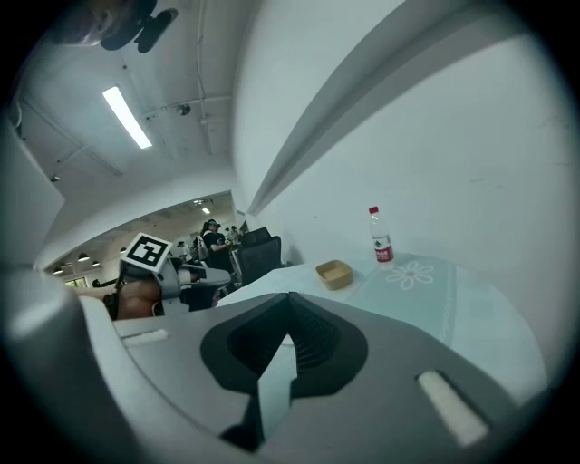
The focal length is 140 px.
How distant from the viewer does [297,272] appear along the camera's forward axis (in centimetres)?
71.1

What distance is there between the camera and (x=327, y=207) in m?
0.871

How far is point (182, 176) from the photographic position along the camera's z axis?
2478 mm

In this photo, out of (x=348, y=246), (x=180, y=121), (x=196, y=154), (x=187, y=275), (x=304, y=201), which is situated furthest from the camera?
(x=196, y=154)

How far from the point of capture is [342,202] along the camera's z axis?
0.748 meters

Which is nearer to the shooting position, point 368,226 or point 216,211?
point 368,226

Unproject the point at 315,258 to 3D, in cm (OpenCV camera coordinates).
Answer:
(22.9, 27.1, 120.2)

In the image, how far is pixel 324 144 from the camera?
2.321 ft

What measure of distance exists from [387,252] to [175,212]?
5.834 m

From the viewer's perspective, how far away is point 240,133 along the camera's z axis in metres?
1.593

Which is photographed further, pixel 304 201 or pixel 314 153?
pixel 304 201

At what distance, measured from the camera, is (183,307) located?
14.6cm

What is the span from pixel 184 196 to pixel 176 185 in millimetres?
336

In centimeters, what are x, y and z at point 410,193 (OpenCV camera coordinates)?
(45.4, -13.3, 40.9)

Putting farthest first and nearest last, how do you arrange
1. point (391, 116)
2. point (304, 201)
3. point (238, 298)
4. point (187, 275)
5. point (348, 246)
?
point (304, 201), point (348, 246), point (238, 298), point (391, 116), point (187, 275)

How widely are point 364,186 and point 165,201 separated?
353.4 cm

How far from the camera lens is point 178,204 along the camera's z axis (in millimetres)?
2453

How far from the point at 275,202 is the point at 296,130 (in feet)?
3.444

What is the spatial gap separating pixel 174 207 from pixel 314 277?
10.983 ft

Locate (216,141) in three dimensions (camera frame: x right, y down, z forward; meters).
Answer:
(-1.554, -1.820, 2.382)

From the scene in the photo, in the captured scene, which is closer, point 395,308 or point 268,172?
point 395,308

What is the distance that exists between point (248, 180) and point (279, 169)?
85.5 cm

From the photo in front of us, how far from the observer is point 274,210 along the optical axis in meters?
1.793
